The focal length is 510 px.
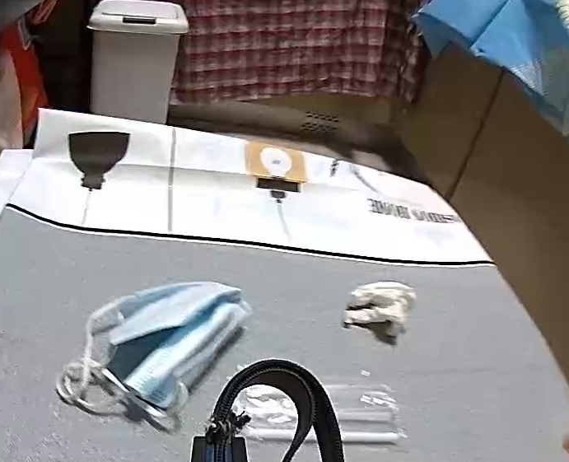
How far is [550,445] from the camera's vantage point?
296 mm

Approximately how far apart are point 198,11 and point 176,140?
0.81 meters

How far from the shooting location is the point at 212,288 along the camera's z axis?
29.6 cm

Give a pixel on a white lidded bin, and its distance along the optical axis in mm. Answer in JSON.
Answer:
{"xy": [135, 57], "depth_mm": 946}

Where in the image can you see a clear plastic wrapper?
[351, 413]

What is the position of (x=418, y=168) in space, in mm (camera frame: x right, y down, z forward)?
(341, -166, 1257)

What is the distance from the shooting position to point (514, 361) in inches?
14.14

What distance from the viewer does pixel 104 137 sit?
0.43m

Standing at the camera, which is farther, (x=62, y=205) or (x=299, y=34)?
(x=299, y=34)

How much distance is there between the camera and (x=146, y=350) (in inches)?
10.18

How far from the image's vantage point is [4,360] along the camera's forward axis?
240 millimetres

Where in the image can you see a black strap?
(306, 422)

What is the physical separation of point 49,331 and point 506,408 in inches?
12.10

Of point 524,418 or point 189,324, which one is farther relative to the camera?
point 524,418

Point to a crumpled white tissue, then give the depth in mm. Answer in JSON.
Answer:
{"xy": [375, 302], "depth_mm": 358}

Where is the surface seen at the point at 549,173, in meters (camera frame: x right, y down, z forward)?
(0.469, -0.119, 0.810)

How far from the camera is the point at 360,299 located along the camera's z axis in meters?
0.36

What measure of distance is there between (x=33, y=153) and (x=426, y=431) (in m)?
0.40

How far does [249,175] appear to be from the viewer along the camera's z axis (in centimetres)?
46.1

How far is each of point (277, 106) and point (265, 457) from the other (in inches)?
47.34

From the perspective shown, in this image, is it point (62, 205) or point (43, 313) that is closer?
point (43, 313)

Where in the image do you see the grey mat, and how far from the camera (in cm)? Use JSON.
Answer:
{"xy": [23, 447], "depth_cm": 20.6}
